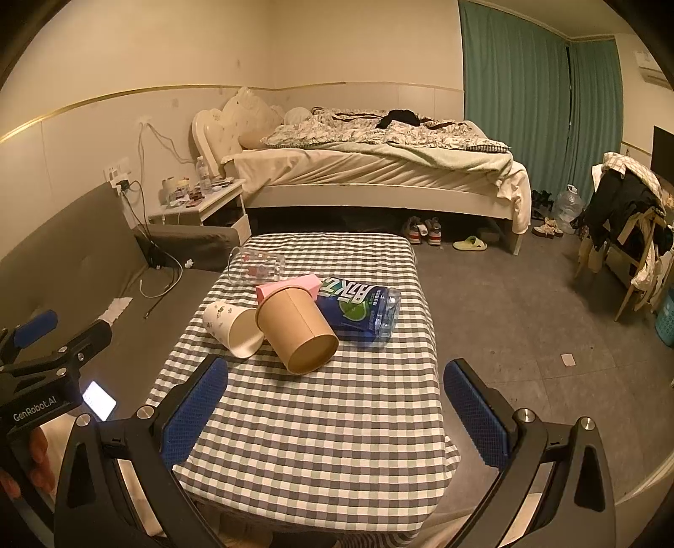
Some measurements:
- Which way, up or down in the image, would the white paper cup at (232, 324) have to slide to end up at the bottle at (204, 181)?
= up
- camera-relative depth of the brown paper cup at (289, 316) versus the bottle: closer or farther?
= closer
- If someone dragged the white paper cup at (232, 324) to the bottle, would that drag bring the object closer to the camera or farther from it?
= farther
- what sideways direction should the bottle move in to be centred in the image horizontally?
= right
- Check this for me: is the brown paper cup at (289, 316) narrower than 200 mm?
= yep
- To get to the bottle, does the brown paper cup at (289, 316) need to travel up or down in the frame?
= up
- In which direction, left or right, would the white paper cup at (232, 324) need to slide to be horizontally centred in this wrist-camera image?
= right
